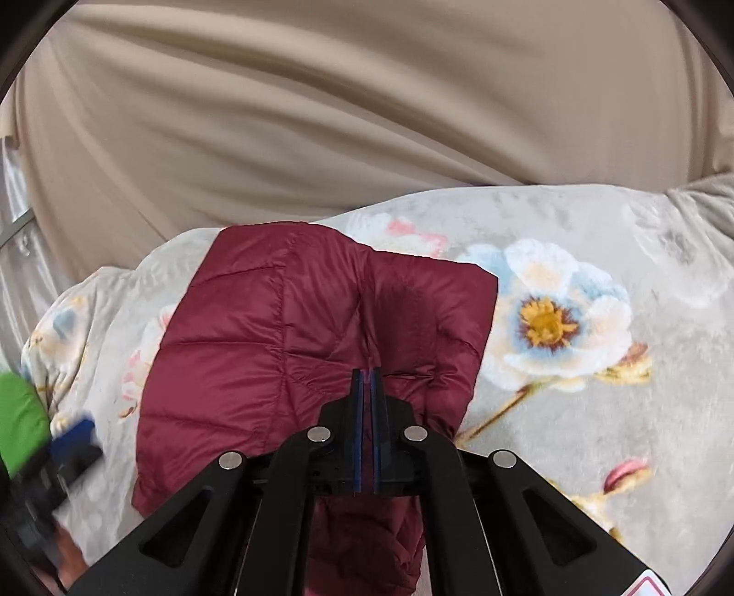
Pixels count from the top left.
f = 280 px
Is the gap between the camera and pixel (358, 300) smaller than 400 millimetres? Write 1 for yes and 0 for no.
1
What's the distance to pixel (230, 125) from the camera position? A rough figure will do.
Roughly 271 millimetres
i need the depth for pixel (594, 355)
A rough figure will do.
Roughly 167 millimetres
